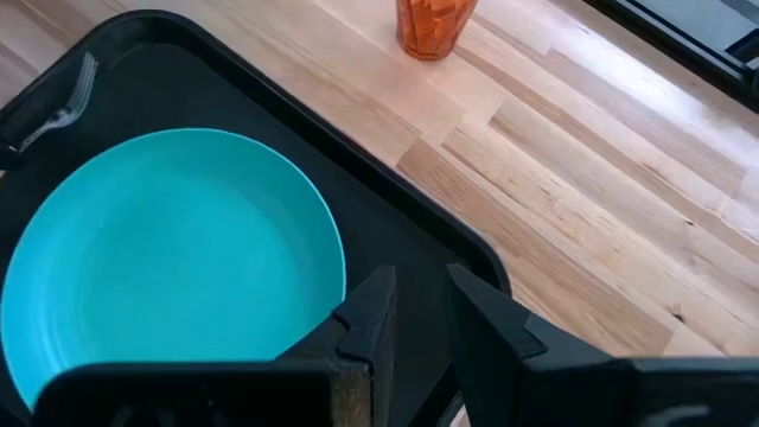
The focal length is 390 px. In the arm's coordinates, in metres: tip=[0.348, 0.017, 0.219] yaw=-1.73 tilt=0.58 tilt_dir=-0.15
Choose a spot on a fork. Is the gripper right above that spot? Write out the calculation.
Fork: at (67, 114)
Where the gripper would land: (400, 293)
Gap right in the image ≈ -0.305 m
Gap up in the image ≈ 0.157 m
Image right, in the arm's axes = (cos(yaw), sin(yaw)) = (cos(-1.73), sin(-1.73)) = (-0.159, -0.987)
Image up, in the arm's axes = (-sin(yaw), cos(yaw)) = (0.987, -0.159)
Move = gap right * image right + gap up * image up = -0.305 * (-0.159, -0.987) + 0.157 * (0.987, -0.159) = (0.203, 0.276) m
New position = tip + move = (0.348, 0.017) + (0.203, 0.276) = (0.551, 0.293) m
Distance to move = sqrt(0.203^2 + 0.276^2) = 0.343 m
Lined up (within 0.02 m)? 0.343 >= 0.02, so no
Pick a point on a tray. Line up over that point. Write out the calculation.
Tray: at (174, 82)
Where the gripper would land: (400, 293)
Gap right in the image ≈ -0.213 m
Gap up in the image ≈ 0.194 m
Image right, in the arm's axes = (cos(yaw), sin(yaw)) = (cos(-1.73), sin(-1.73)) = (-0.159, -0.987)
Image up, in the arm's axes = (-sin(yaw), cos(yaw)) = (0.987, -0.159)
Move = gap right * image right + gap up * image up = -0.213 * (-0.159, -0.987) + 0.194 * (0.987, -0.159) = (0.225, 0.179) m
New position = tip + move = (0.348, 0.017) + (0.225, 0.179) = (0.573, 0.196) m
Distance to move = sqrt(0.225^2 + 0.179^2) = 0.288 m
Lined up to begin with (within 0.02 m)? 0.288 >= 0.02, so no
